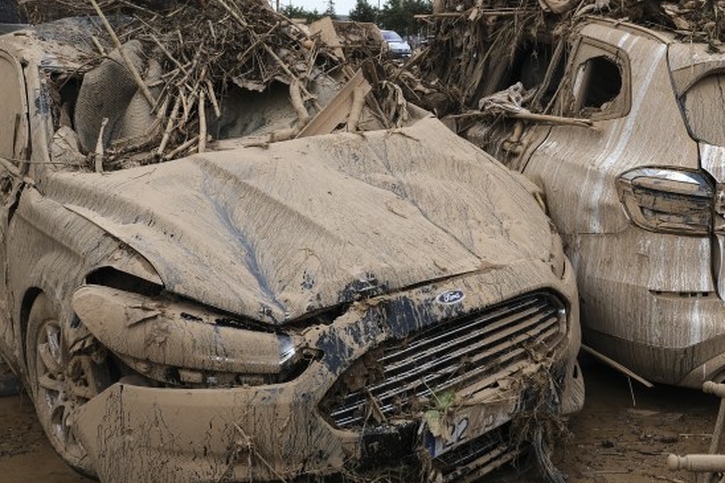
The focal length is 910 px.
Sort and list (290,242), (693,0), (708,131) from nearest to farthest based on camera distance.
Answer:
1. (290,242)
2. (708,131)
3. (693,0)

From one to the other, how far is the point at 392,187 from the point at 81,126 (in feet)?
4.96

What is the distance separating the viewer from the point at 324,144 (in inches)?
156

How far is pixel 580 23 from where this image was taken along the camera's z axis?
4.85 meters

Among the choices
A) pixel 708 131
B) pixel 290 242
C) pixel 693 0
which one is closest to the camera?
pixel 290 242

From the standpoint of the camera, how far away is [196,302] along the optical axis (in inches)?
113

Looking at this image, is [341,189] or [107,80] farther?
[107,80]

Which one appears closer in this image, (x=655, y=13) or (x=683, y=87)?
(x=683, y=87)

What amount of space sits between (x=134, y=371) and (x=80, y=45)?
224cm

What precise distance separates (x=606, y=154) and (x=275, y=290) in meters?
1.79

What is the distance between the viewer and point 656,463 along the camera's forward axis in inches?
139

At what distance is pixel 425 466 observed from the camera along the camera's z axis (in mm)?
2914

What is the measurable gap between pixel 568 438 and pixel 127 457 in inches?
62.8

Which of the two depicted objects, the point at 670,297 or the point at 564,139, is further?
the point at 564,139

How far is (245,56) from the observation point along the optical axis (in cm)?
452

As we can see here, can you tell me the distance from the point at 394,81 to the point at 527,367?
2157mm

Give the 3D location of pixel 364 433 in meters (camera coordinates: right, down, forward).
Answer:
(0.01, 0.58, 2.78)

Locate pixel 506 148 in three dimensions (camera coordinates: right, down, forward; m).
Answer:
(0.78, -0.50, 4.88)

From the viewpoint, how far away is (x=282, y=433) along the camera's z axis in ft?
8.93

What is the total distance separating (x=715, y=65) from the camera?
3.88 m

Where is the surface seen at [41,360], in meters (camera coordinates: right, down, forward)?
(-1.20, 0.45, 3.58)

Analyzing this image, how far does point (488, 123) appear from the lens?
17.2ft

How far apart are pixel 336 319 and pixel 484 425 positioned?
0.63 meters
